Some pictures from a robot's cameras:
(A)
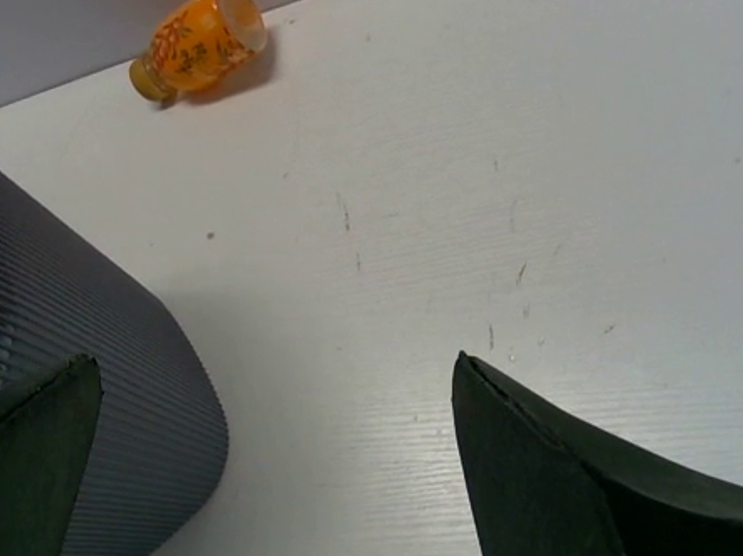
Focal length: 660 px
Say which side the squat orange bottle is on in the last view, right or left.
left

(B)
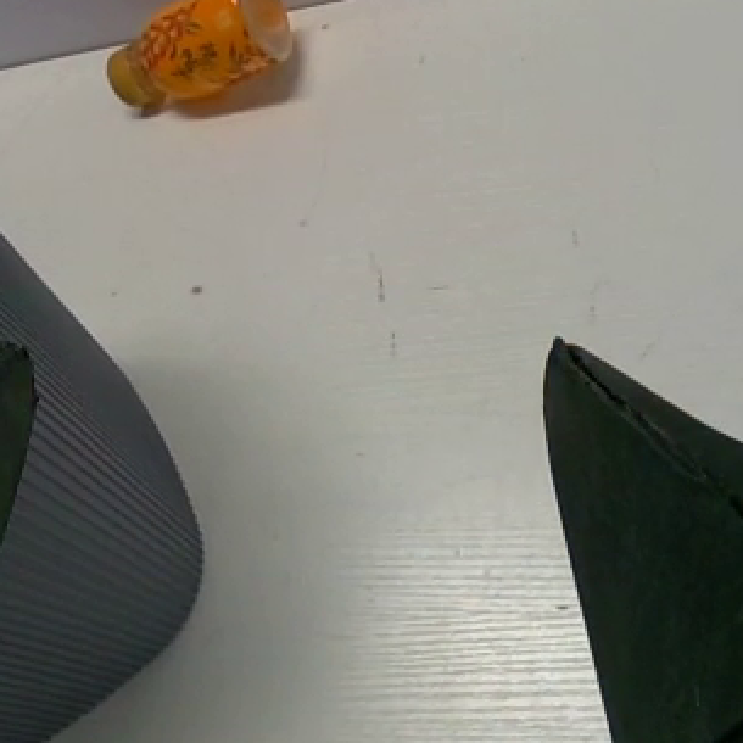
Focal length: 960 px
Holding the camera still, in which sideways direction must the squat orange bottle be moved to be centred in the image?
right

